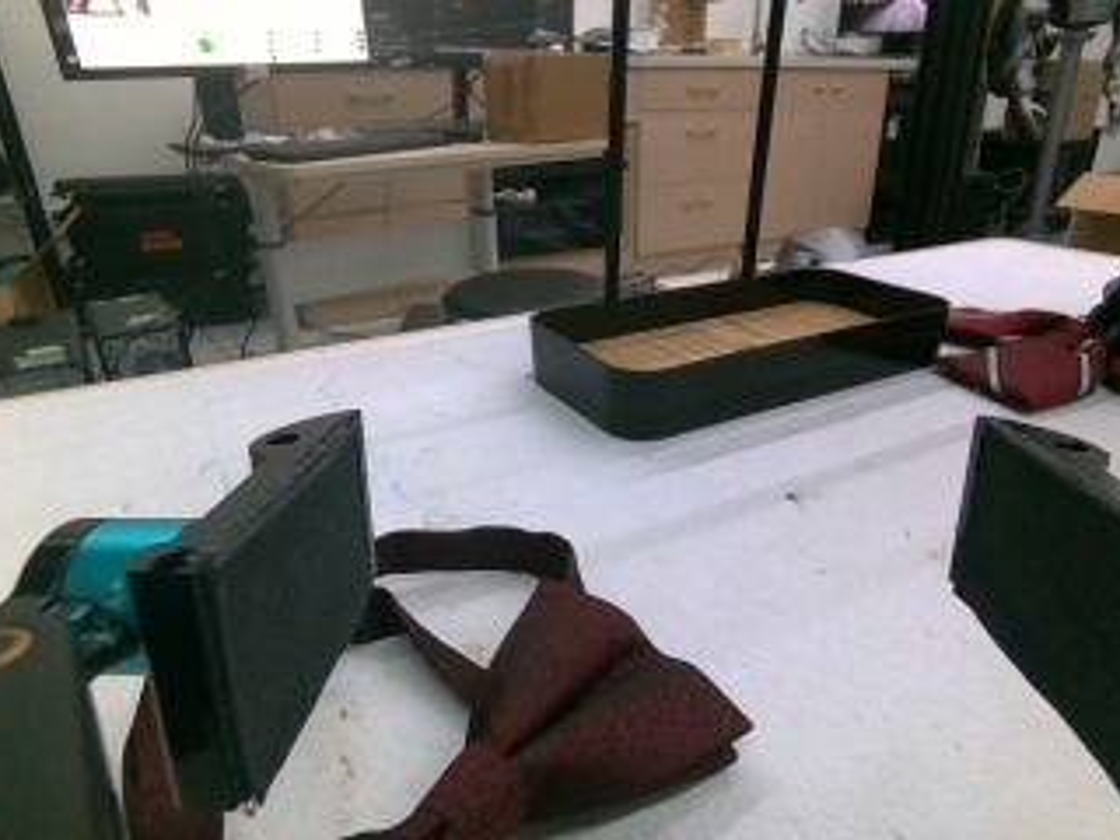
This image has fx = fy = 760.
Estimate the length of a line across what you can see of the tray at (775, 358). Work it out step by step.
Physical size ≈ 19.9 cm
Opposite edges: (540, 384), (945, 318)
Size in the image = √((945 - 540)² + (384 - 318)²) = 410 px
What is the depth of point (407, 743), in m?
0.170
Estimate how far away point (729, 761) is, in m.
0.161
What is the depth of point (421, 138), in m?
1.593
